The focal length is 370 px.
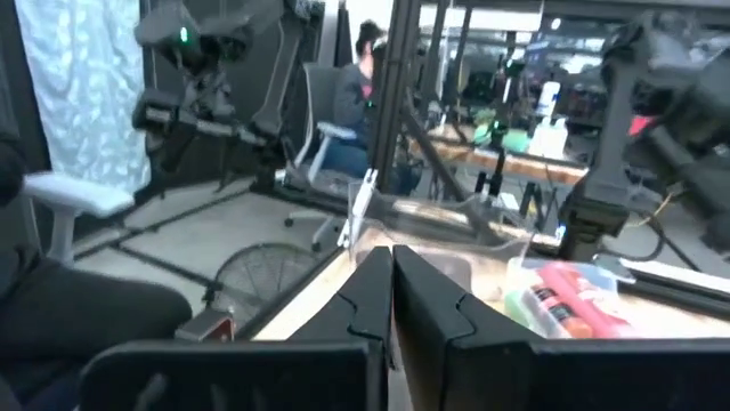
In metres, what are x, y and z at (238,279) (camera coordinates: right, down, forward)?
(-0.396, 0.239, 1.182)

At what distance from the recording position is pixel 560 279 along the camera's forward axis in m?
0.422

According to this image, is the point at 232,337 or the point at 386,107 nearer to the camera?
the point at 232,337

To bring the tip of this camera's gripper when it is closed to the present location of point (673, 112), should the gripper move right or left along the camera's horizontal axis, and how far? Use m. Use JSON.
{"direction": "right", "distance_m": 0.280}

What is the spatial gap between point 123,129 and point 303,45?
79.37 inches

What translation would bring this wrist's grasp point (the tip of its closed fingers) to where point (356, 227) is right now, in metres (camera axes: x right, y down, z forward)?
(-0.022, 0.022, 0.526)

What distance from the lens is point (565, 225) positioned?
0.602 m

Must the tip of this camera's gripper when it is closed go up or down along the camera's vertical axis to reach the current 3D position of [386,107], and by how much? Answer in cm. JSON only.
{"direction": "up", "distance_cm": 18.3}

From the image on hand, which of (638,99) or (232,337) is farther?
(638,99)

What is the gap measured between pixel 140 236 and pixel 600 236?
2.360 meters

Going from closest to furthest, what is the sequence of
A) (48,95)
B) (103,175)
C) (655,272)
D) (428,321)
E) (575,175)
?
(428,321)
(655,272)
(575,175)
(48,95)
(103,175)

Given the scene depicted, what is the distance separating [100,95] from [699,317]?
8.453ft

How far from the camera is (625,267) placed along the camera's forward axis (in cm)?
61.6

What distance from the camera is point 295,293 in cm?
47.4

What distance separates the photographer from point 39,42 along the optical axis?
166.9cm

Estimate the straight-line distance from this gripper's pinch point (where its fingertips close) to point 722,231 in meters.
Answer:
0.346

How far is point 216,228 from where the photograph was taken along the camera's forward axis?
8.073 ft

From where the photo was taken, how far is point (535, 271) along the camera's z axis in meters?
0.461

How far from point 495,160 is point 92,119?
2.101 metres

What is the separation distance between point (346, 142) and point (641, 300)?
1690 mm

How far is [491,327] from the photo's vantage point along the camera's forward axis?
0.062m

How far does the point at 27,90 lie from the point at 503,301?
214.7cm

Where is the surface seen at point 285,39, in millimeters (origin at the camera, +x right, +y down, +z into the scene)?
(-153, -324, 729)

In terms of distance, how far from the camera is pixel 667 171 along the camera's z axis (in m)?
0.362

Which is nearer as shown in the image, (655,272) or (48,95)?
(655,272)

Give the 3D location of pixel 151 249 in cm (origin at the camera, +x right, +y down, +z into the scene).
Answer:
(-120.5, 25.8, 209.7)

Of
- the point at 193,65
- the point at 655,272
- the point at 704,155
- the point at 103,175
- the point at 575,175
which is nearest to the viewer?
the point at 704,155
